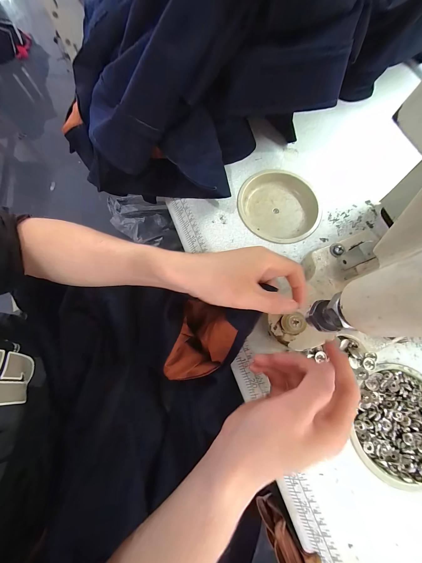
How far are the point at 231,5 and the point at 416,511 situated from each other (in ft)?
1.653

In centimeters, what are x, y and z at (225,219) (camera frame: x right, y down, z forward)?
(2.0, -8.7, 29.5)

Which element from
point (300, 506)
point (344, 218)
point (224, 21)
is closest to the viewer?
point (224, 21)

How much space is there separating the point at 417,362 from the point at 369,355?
6.1 centimetres

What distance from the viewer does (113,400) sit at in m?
0.322

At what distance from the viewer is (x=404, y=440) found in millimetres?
231

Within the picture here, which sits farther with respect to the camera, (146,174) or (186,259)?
(146,174)

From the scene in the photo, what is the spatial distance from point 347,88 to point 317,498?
567 mm

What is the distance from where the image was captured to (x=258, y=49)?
0.214m

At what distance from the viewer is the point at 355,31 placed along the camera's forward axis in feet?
0.708

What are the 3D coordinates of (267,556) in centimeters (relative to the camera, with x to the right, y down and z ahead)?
(29.0, 140.1, 106.4)

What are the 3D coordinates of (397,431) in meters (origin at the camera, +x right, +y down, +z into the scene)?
(0.210, 0.168, 0.235)

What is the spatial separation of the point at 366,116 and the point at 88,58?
45.9 cm

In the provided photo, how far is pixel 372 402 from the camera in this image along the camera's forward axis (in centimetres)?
23.5

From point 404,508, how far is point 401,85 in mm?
646

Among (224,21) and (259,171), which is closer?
(224,21)

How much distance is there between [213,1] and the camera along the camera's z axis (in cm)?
17.3

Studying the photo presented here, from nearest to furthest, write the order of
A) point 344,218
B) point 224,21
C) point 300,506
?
point 224,21, point 300,506, point 344,218

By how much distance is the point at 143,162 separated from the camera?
9.91 inches

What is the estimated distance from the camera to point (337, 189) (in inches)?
15.67

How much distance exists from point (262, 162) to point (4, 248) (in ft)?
1.150

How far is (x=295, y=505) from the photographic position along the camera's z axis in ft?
0.734
